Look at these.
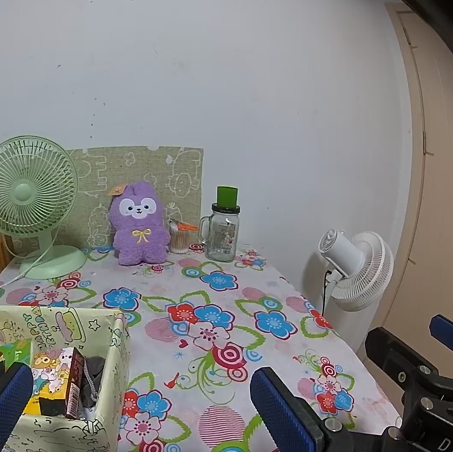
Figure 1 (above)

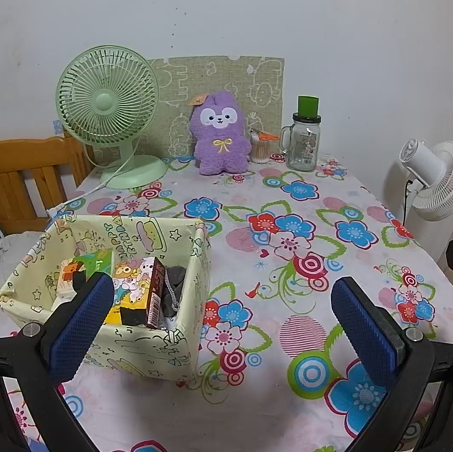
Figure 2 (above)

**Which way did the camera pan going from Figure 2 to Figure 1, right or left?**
right

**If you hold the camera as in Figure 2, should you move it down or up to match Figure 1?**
up

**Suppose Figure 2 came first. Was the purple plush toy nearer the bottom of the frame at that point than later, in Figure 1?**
no

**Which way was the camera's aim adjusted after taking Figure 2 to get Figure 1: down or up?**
up

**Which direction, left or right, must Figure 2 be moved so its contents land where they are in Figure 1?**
left

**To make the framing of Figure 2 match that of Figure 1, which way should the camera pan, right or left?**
right

